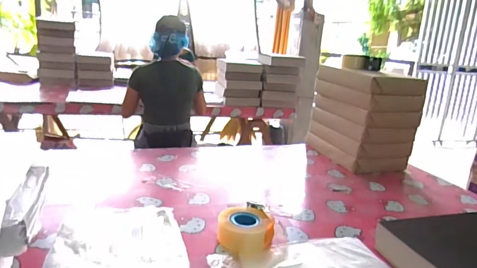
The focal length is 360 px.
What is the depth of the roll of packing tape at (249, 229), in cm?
85.8
